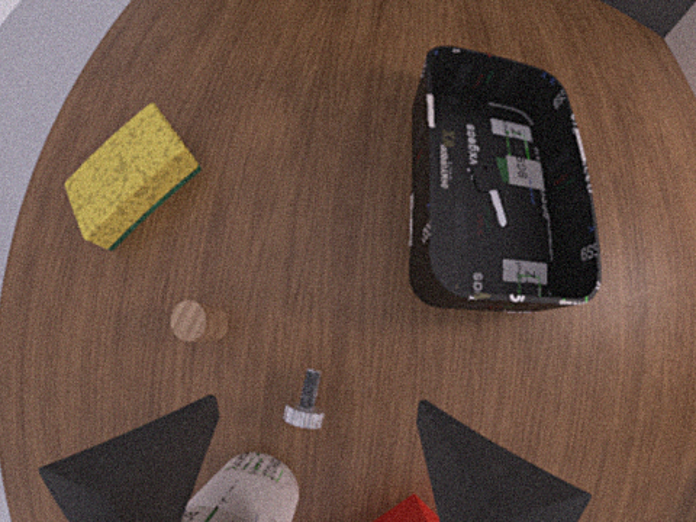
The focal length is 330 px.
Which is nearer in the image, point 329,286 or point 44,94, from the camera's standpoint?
point 329,286

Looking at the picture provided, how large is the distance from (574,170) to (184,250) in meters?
0.28

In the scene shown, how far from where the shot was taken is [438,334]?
206mm

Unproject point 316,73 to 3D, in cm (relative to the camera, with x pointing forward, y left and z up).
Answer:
(25.3, 2.7, 16.1)

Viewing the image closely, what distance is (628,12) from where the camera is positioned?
0.31 m

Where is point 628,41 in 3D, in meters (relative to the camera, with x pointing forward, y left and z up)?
(0.297, -0.428, 0.335)

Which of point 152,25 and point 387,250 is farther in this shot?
point 152,25

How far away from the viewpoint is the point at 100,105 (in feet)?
0.82

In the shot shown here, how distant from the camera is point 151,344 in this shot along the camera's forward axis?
0.663 ft

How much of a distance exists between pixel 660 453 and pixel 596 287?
9.01 inches

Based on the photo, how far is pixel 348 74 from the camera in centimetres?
25.3

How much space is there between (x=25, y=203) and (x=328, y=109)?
12.89 inches

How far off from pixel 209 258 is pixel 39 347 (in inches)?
7.62

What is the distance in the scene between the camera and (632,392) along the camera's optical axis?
0.635 ft

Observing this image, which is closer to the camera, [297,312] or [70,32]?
[297,312]

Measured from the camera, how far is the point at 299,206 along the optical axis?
0.23 metres

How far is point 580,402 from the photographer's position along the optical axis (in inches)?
7.63
